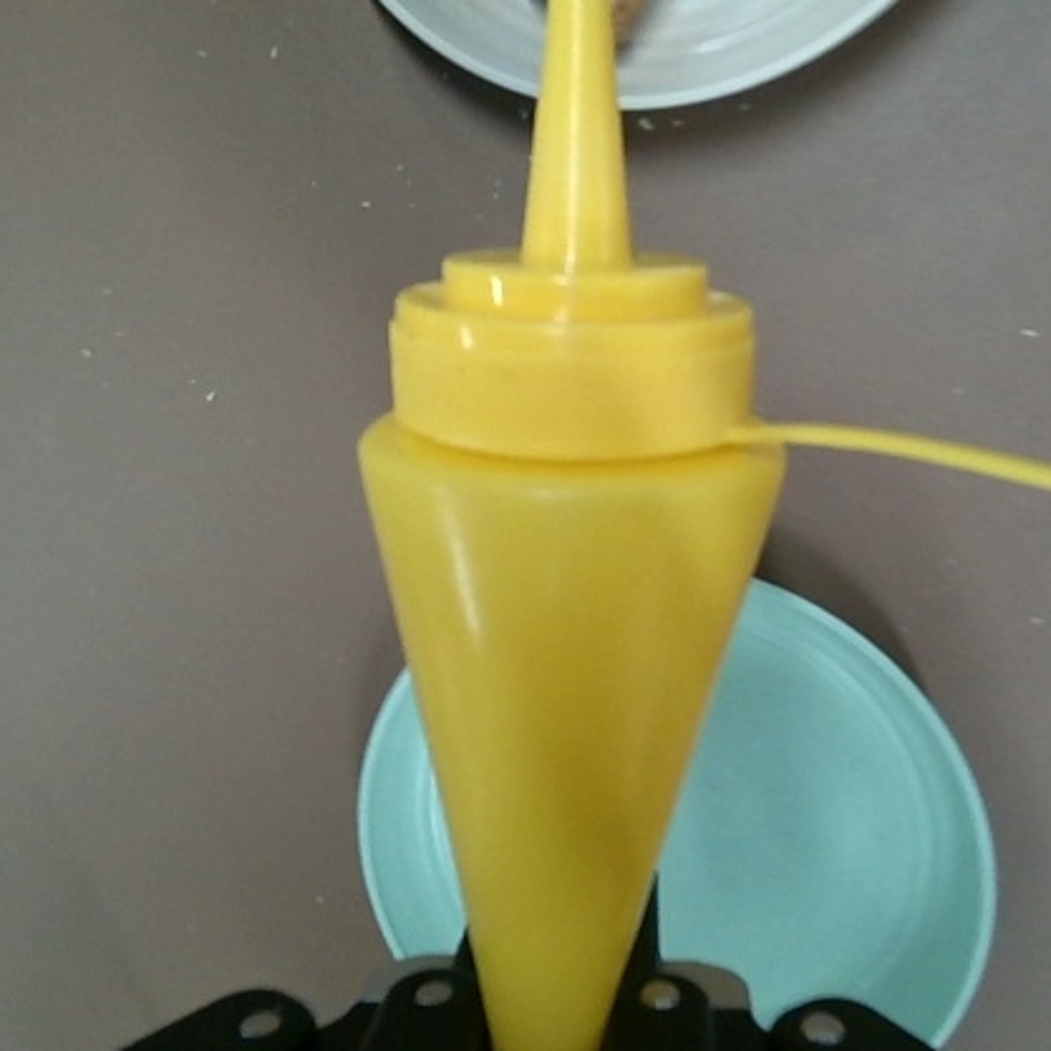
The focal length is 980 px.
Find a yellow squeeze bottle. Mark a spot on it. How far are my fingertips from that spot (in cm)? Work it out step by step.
Where the fingertips would meet: pixel (577, 924), depth ≈ 16.4 cm
Yellow squeeze bottle: pixel (570, 520), depth ≈ 9.0 cm
Forward = object depth − fingertip depth = 9.0 − 16.4 = -7.4 cm
Right of the fingertips ≈ 0.4 cm
Down from the fingertips ≈ -6.4 cm
Distance = √(forward² + right² + down²) = √((-7.4)² + 0.4² + (-6.4)²) = 9.8 cm
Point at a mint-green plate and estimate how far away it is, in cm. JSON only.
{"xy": [827, 860], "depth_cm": 30.6}
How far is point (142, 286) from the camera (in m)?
0.322
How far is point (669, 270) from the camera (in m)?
0.101
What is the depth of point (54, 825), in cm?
38.5
